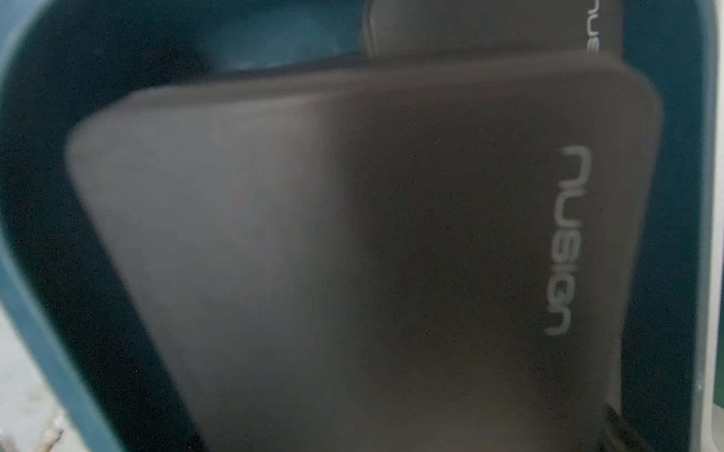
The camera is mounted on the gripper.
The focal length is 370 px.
[request] Compute the depth of the surface at x=19, y=140 in camera coordinates. Answer in cm.
[reply] 7.1 centimeters
[request] I'm checking: the surface at x=719, y=16 further than 4 centimeters from the camera? Write 1 for yes and 0 for no.
[reply] 1
[request] Depth reading at the surface at x=71, y=298 (cm)?
[reply] 8.4 centimeters
[request] How far does the camera sit from the surface at x=467, y=17 (cm)?
[reply] 8.2 centimeters
